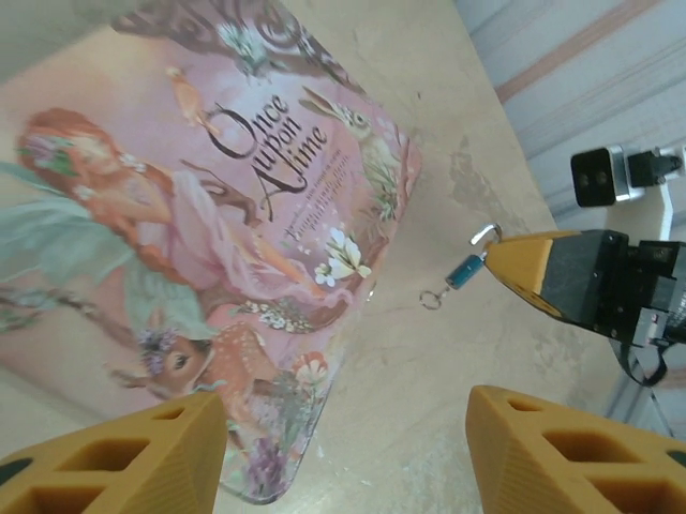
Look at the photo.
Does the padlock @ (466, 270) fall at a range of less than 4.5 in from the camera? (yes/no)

no

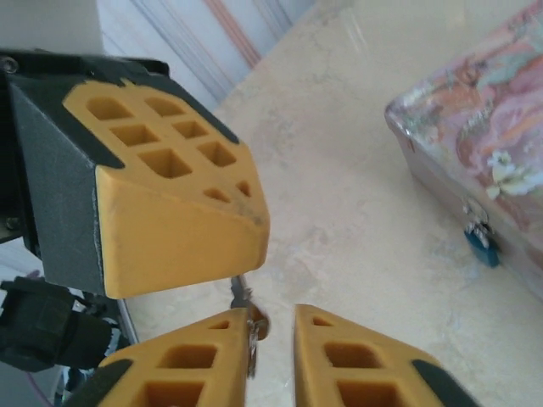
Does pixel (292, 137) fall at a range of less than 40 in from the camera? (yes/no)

yes

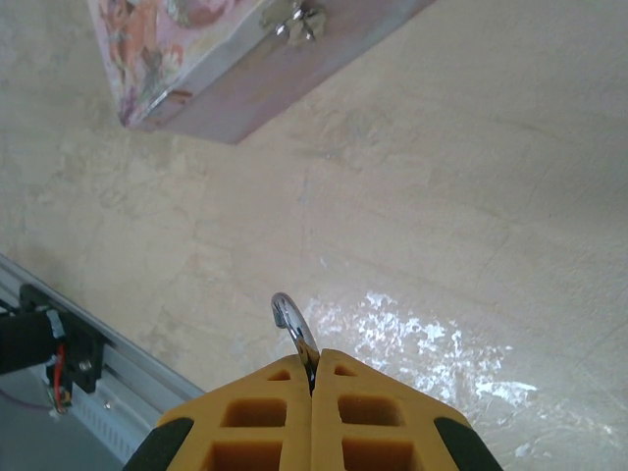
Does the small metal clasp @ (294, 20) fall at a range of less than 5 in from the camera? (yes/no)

no

